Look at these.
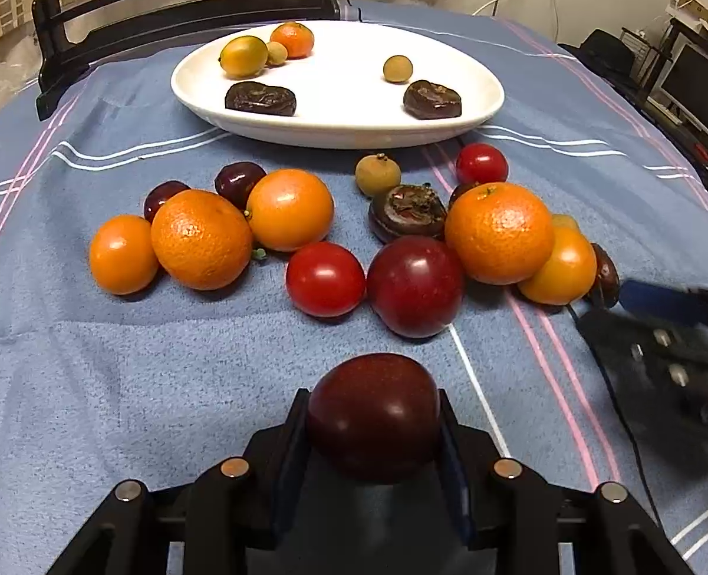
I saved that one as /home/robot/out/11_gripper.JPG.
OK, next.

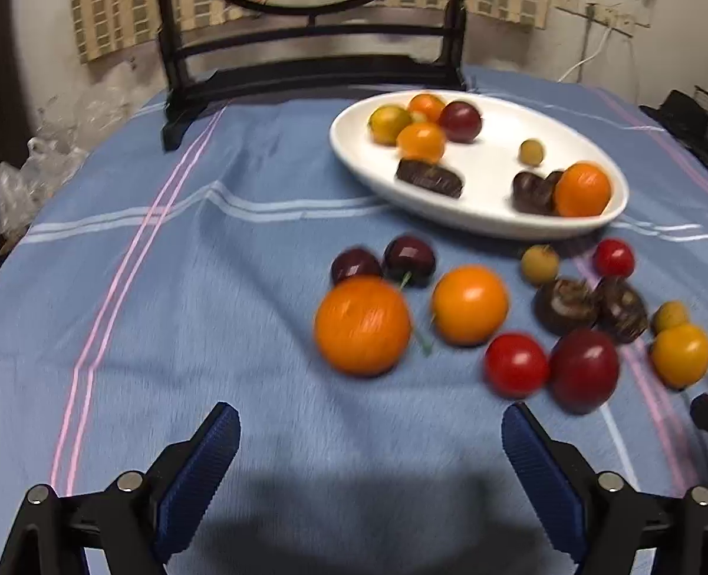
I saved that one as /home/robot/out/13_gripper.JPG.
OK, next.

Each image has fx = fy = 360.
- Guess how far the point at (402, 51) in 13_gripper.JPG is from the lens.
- 927mm.
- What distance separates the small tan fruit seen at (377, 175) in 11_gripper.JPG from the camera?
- 176mm.
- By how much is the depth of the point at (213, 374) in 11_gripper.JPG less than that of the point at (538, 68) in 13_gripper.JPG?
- 792mm.
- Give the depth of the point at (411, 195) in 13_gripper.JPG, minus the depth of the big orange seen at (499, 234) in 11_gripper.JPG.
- 81mm.
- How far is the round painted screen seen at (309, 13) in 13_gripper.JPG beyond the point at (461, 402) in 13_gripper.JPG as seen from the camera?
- 169mm.
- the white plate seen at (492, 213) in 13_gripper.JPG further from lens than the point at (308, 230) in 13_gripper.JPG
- No.
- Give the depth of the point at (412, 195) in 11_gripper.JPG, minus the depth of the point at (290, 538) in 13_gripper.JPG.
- 53mm.
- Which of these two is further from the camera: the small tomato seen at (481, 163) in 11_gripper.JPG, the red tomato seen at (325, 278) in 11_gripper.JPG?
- The small tomato.
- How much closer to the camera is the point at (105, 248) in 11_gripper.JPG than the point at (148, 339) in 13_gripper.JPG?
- 52mm.
